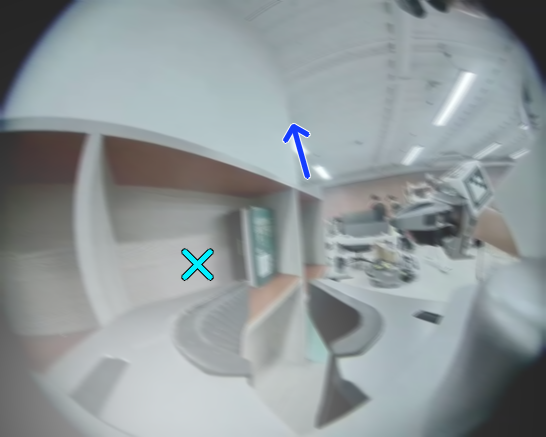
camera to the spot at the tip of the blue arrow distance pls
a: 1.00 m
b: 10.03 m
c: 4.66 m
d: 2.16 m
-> d
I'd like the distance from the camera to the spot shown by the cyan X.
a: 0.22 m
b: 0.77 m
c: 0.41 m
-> a
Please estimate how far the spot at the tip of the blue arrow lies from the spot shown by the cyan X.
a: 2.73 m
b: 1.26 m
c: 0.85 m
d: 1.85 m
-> a
